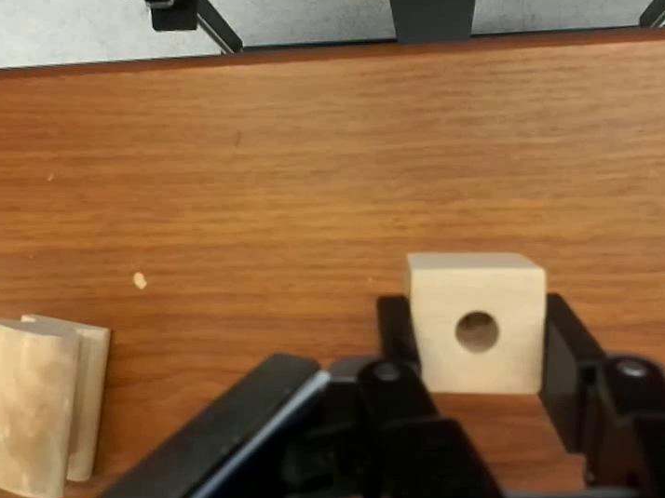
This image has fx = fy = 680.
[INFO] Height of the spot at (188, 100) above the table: 0 cm
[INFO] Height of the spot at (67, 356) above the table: 3 cm
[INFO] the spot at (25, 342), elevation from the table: 3 cm
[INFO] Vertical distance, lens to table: 23 cm
